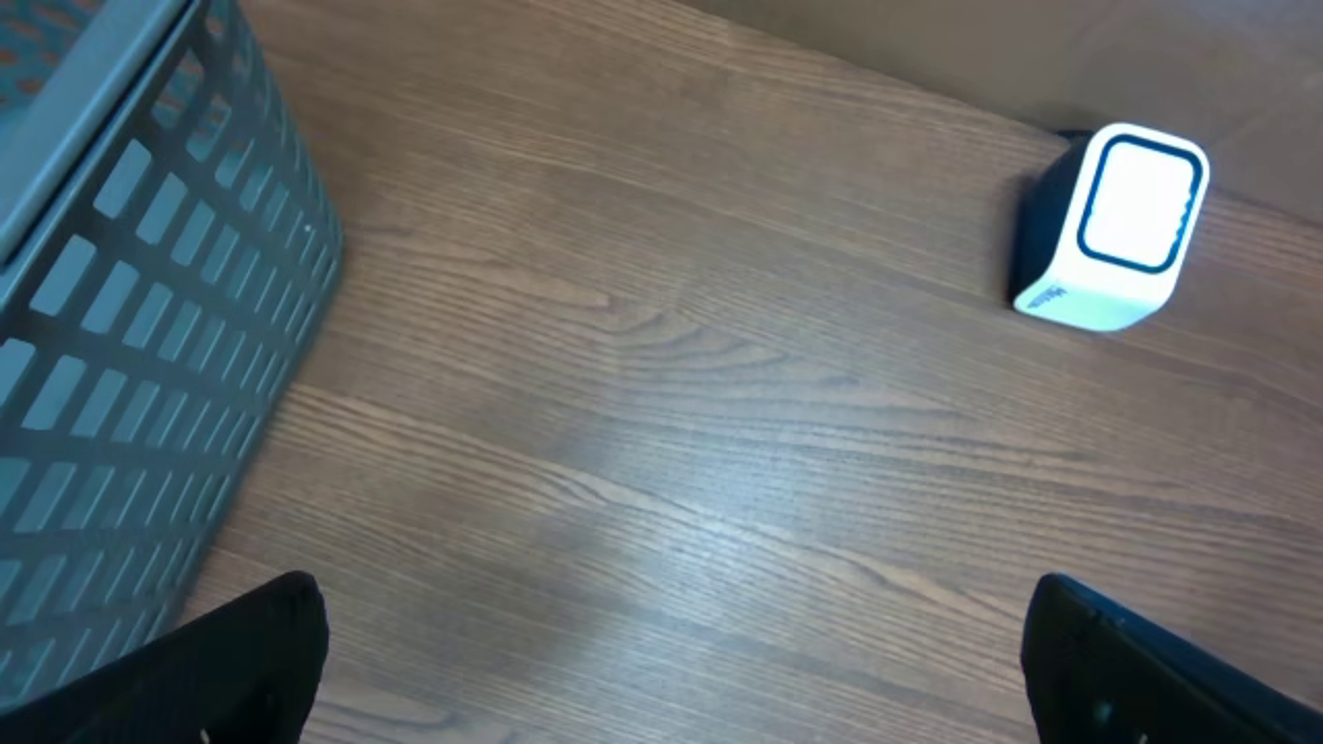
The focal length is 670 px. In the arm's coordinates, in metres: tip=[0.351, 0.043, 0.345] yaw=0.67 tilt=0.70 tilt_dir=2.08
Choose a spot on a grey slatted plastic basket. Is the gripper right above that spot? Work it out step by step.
Grey slatted plastic basket: at (172, 236)
Going straight down, the gripper lands at: (586, 552)
Gap right in the picture ≈ -0.168 m
Gap up in the picture ≈ 0.119 m
Picture right, in the arm's axes = (cos(yaw), sin(yaw)) = (cos(0.67), sin(0.67)) = (0.784, 0.621)
Picture up, in the arm's axes = (-sin(yaw), cos(yaw)) = (-0.621, 0.784)
Move = gap right · picture right + gap up · picture up = -0.168 · (0.784, 0.621) + 0.119 · (-0.621, 0.784) = (-0.206, -0.011) m
New position = tip + move = (0.351, 0.043) + (-0.206, -0.011) = (0.145, 0.032) m
Distance to move = √((-0.206)² + (-0.011)²) = 0.206 m
Lined up (within 0.02 m)? 0.206 ≥ 0.02, so no
